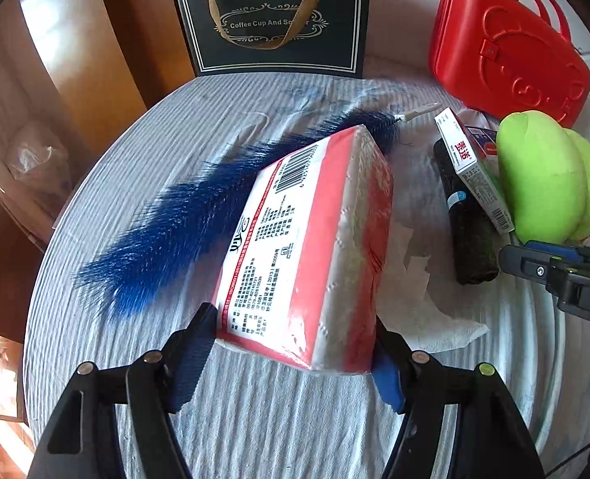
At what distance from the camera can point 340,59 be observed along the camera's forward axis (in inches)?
11.42

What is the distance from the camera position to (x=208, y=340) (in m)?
0.098

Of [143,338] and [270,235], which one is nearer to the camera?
[270,235]

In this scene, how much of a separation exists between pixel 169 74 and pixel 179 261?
435 millimetres

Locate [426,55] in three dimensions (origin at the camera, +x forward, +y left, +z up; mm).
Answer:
(329, -259, 356)

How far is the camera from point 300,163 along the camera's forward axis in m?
0.123

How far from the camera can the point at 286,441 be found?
0.377 ft

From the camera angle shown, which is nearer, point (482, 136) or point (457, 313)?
point (457, 313)

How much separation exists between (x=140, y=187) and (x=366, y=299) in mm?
238

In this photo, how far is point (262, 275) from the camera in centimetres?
10.3

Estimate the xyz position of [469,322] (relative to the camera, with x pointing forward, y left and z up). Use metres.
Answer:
(0.144, -0.132, -0.062)

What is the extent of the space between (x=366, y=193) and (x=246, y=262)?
63 mm

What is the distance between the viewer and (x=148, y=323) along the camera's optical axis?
5.97 inches

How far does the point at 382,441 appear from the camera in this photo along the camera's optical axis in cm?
11.1

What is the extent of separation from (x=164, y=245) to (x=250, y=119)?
0.569ft

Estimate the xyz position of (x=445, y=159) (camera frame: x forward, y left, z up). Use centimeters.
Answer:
(20.0, -14.7, 7.8)

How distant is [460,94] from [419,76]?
10.8cm

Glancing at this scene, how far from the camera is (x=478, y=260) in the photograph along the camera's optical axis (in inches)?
5.76

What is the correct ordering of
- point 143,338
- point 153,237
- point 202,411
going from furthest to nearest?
point 153,237, point 143,338, point 202,411

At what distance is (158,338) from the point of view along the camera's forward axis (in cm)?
14.7

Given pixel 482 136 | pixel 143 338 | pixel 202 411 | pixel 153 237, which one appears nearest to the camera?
pixel 202 411

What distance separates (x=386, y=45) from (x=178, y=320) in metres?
0.532
